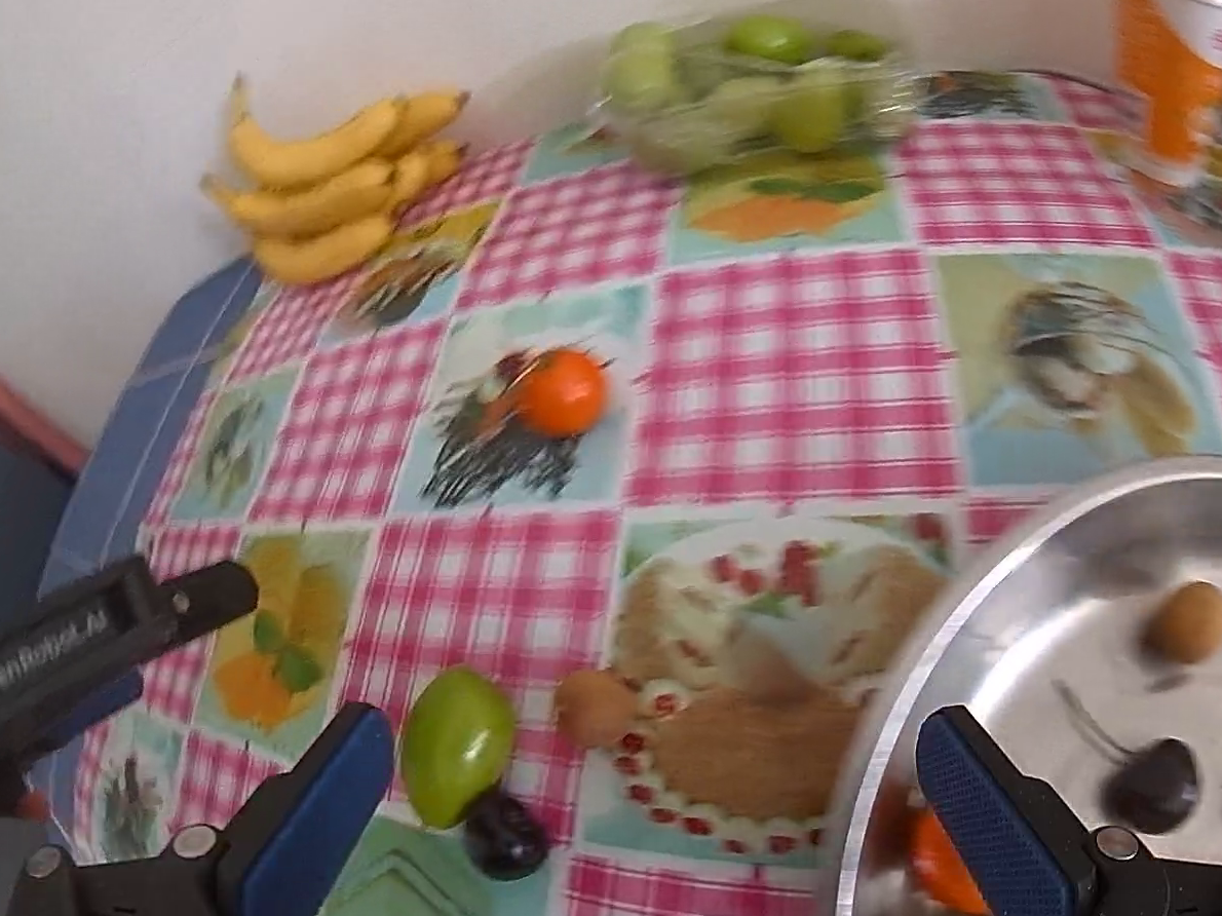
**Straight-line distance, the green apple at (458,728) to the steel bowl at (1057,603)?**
18.7 cm

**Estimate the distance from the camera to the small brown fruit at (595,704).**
18.4 cm

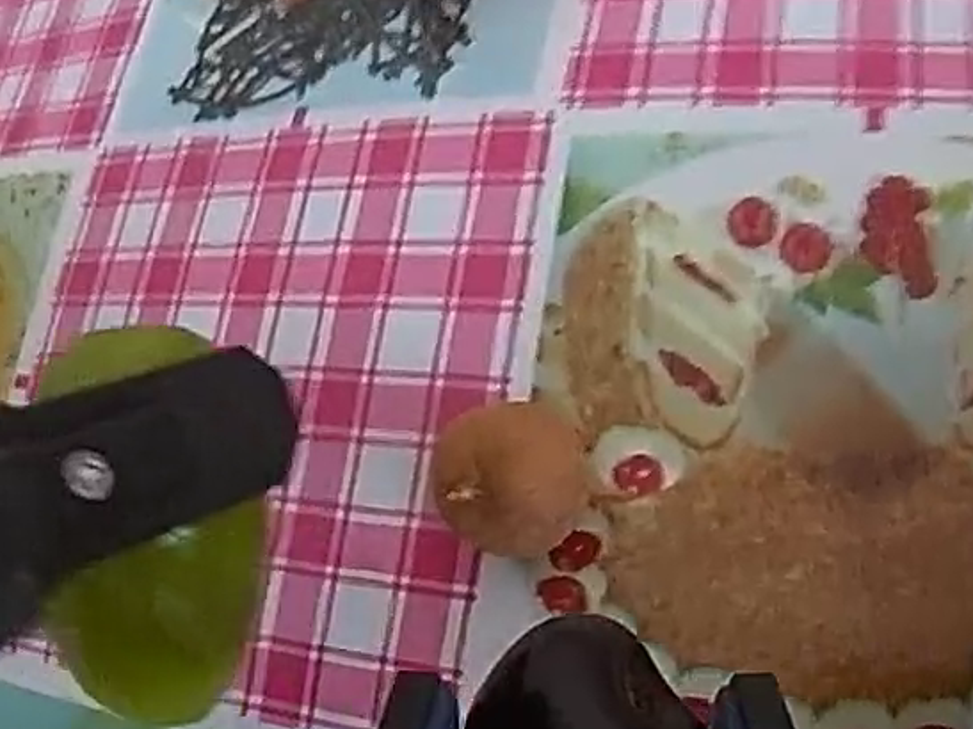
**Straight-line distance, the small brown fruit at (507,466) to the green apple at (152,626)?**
6.1 cm

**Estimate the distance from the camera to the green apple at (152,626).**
13.0 cm

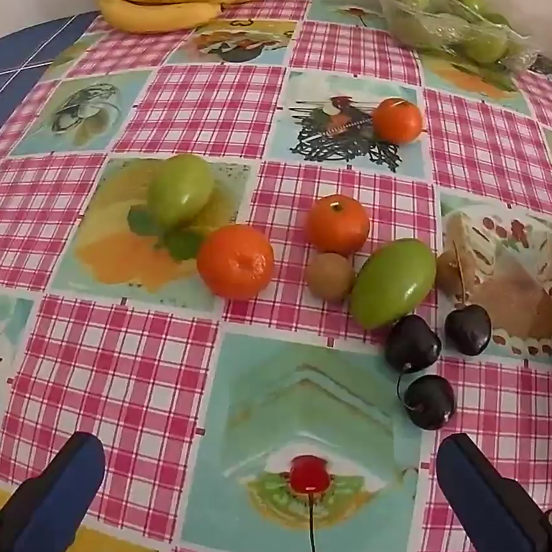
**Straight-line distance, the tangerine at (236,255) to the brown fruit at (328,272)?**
4.8 cm

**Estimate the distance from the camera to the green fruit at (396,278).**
18.7 cm

